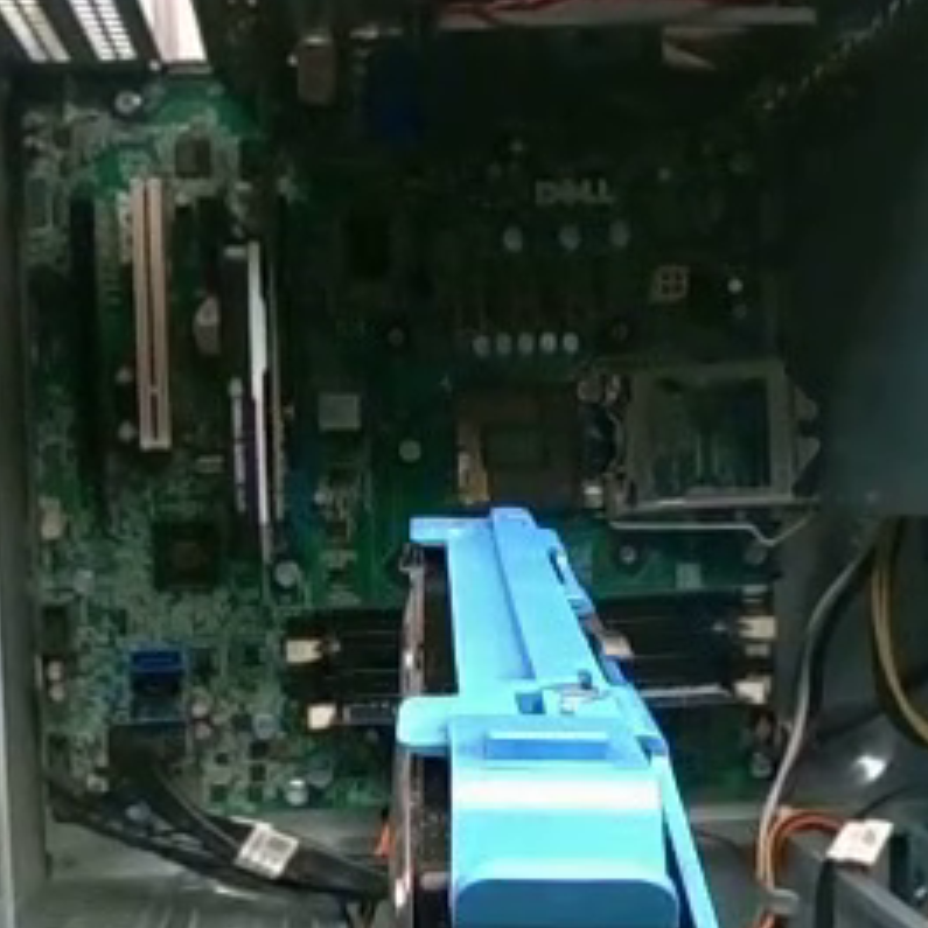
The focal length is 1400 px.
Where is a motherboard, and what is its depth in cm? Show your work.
Pixel: (309, 344)
Edges: (33, 449), (806, 424)
Size in the image = √((806 − 33)² + (449 − 424)²) = 773 px
Physical size ≈ 24.9 cm
Distance from the camera = focal length × physical size ÷ size in the image = 1400 × 24.9 ÷ 773 = 45.1 cm
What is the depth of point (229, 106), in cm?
45.2
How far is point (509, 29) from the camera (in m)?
0.322
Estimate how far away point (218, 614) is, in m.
0.455
